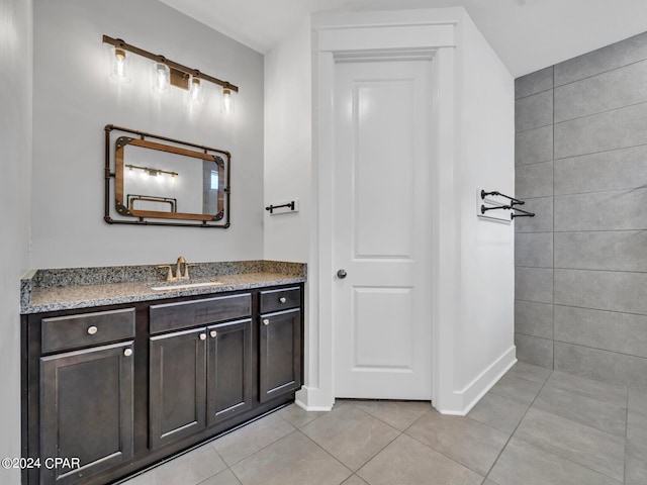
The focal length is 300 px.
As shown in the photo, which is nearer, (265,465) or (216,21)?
(265,465)

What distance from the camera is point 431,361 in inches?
81.2

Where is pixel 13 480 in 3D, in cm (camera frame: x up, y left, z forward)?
(-79, 102, 99)

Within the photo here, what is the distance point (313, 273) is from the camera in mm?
2062

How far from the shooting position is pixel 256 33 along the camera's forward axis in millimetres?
2289

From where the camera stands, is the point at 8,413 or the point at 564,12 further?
the point at 564,12

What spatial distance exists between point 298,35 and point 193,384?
2.37m

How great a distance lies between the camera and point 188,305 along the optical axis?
5.17ft

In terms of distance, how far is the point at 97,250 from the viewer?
1750 millimetres

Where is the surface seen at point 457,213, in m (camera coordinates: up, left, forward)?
(0.19, -0.89, 1.99)

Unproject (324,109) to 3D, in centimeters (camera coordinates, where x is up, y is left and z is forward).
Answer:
(90, 0, 204)

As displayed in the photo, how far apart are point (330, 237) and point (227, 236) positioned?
32.6 inches

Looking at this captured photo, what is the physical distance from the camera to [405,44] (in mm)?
1981

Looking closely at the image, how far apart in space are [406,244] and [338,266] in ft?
1.63

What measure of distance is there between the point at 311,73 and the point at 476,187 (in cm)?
142

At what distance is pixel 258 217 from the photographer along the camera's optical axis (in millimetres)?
2488

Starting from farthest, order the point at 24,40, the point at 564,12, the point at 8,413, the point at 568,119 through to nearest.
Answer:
the point at 568,119
the point at 564,12
the point at 24,40
the point at 8,413

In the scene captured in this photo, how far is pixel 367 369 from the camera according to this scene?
2.10 m

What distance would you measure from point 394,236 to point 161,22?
2.12 meters

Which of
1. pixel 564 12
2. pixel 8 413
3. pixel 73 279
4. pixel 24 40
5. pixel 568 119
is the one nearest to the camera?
pixel 8 413

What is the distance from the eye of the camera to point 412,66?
6.75 feet

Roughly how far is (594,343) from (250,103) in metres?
3.44
